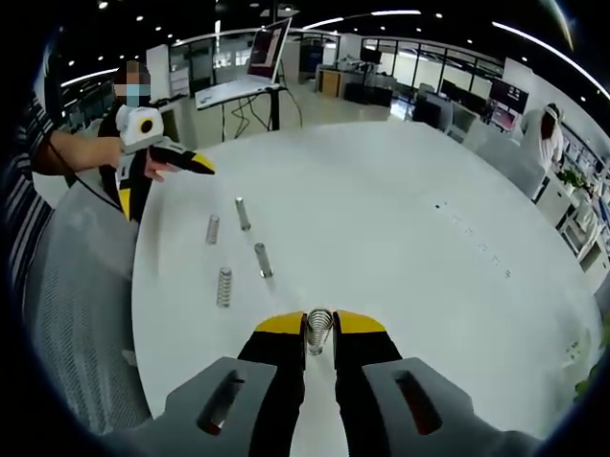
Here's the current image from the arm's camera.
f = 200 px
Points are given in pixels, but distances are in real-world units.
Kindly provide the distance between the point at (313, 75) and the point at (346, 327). about 220.4 inches
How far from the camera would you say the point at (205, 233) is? about 12.0 inches
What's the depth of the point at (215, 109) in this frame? about 124.3 inches
